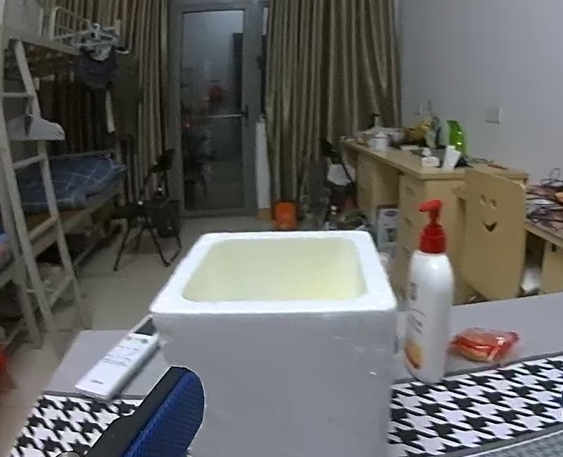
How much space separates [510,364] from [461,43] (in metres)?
2.62

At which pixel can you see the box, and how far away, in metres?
(276, 344), 0.291 metres

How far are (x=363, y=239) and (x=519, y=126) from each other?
6.388 ft

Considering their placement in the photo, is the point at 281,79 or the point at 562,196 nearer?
the point at 562,196

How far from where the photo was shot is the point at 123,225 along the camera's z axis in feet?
11.73

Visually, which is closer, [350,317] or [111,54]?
[350,317]

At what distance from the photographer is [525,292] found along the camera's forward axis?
3.645 ft

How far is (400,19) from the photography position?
11.659 ft

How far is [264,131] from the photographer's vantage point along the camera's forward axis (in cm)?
391.7

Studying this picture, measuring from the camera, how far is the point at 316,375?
29.7cm

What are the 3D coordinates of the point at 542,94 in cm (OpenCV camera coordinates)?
(118.7, -65.5, 170.7)

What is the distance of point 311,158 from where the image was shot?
12.351 ft

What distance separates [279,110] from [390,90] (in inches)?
40.44

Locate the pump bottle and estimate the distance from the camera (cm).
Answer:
[429,316], 41.6 cm

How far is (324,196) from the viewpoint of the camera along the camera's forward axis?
137.71 inches

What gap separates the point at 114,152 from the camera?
3.57m

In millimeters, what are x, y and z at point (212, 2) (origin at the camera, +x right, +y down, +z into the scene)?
(-734, -2066, 3632)

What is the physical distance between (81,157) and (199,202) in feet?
3.99

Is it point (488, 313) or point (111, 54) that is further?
point (111, 54)

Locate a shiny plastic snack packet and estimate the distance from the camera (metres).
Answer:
(484, 343), 0.462 metres

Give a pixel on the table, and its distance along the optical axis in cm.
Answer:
(555, 312), 55.1 cm
